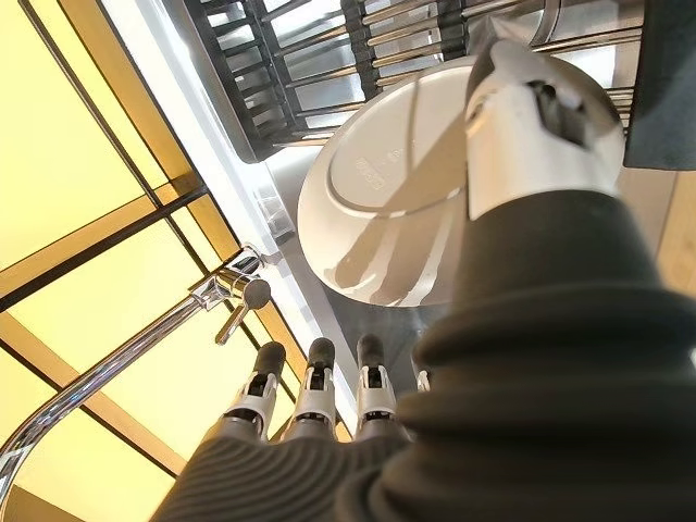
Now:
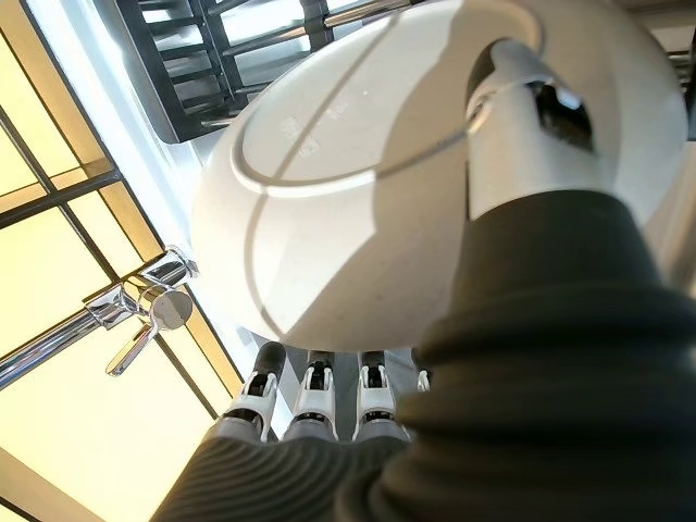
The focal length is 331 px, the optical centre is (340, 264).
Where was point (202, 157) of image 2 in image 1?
[273, 172]
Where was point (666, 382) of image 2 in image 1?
on the gripper
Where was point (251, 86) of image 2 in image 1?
[308, 111]
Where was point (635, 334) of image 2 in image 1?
on the gripper
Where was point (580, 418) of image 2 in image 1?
on the gripper
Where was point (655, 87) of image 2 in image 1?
[595, 132]
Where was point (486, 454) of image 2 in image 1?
on the gripper
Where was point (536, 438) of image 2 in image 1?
on the gripper
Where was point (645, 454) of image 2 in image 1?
on the gripper
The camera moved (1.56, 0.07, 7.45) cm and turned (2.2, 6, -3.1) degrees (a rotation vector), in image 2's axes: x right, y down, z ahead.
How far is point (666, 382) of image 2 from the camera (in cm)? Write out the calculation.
Same point in image 1: it moves with the camera, so can't triangulate
Depth ≈ 4.3 cm
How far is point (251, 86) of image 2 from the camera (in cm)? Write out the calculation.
Same point in image 1: (308, 111)
Lens distortion: small
With the camera's turn undone = (308, 111) rotated by (-2.2, -6, 3.1) degrees = (281, 122)
Parallax in y = 122 − 86 = 36 px
Pixels from centre = 122 − 264 = -142 px
Depth = (focal length × move down − pixels from centre × move ahead) ÷ parallax = (331 × 0.07 − (-142) × 7.45) ÷ 36 = (23.17 − (-1057.9)) ÷ 36 = 1081.07 ÷ 36 = 30.0 cm
